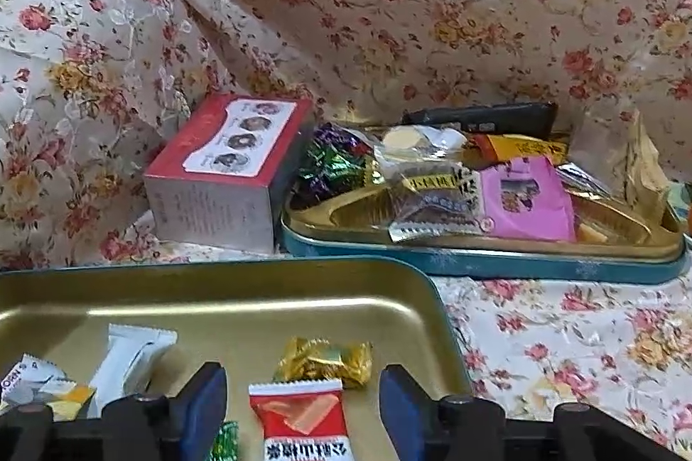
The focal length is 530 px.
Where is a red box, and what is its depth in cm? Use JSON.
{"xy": [217, 185], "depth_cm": 36.8}
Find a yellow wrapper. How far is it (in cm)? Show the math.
Location: (307, 361)
Edge pixels: (281, 359), (372, 366)
Size in pixels = √((372 - 281)² + (366 - 359)²) = 91 px
Real size ≈ 5.0 cm
Depth = focal length × real size / size in pixels = 530 × 5.0 / 91 = 29.1 cm
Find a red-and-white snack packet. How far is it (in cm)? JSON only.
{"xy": [307, 457], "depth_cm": 22.7}
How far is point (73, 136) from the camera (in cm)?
35.1
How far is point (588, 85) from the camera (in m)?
0.420
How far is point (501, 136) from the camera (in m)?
0.413
